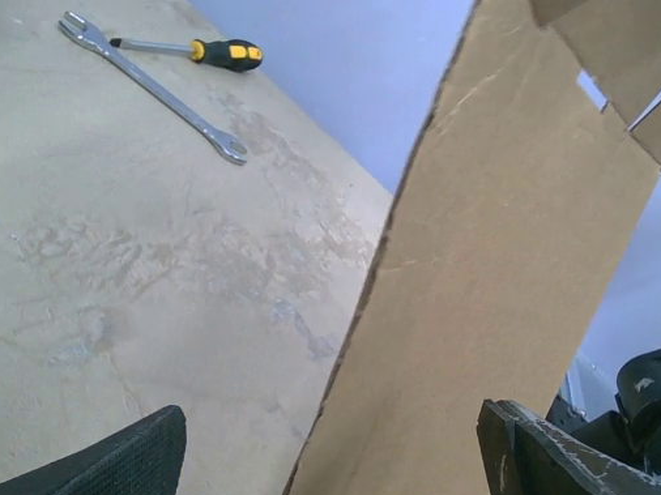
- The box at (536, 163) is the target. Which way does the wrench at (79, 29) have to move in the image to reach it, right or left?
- right
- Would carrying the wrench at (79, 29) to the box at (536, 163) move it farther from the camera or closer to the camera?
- closer
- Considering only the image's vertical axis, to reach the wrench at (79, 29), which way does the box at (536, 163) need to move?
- up
